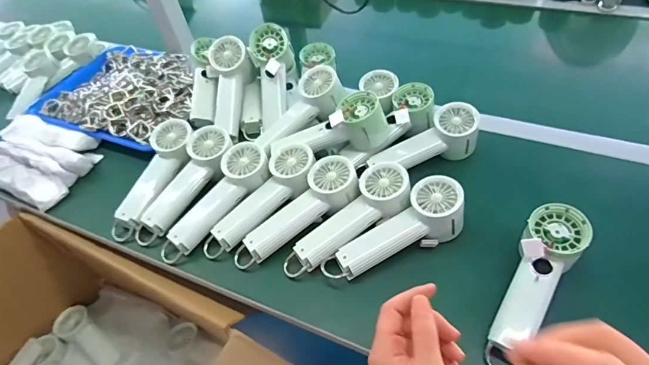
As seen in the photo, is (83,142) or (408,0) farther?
(408,0)

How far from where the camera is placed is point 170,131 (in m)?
0.627

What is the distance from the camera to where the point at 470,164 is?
62.4 cm

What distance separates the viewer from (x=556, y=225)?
44.7 centimetres

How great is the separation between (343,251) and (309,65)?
1.285 feet

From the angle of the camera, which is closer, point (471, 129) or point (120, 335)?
point (471, 129)

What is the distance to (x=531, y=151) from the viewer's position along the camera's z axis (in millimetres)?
606

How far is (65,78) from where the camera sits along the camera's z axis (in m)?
0.899

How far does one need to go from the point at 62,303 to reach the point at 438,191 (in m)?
0.882

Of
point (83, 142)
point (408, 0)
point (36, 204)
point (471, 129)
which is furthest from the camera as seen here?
point (408, 0)

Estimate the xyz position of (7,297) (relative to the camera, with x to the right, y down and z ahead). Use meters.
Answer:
(-0.648, 0.236, 0.838)

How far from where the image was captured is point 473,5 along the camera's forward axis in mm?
1020

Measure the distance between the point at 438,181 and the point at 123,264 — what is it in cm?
44.7

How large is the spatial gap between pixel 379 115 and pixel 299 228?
0.650 ft

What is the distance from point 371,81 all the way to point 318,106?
0.104 metres

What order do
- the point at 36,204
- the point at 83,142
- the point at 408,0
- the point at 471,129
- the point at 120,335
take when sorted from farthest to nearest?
the point at 408,0 > the point at 120,335 > the point at 83,142 > the point at 36,204 > the point at 471,129

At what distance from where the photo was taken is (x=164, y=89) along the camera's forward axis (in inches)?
29.43

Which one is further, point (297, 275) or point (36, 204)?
point (36, 204)

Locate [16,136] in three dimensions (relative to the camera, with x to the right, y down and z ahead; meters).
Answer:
(-0.528, -0.078, 0.709)

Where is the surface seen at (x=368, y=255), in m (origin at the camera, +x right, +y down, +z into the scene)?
(0.055, 0.090, 0.487)

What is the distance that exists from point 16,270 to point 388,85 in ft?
2.778

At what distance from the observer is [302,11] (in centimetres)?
124.3

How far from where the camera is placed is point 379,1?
1.142 metres
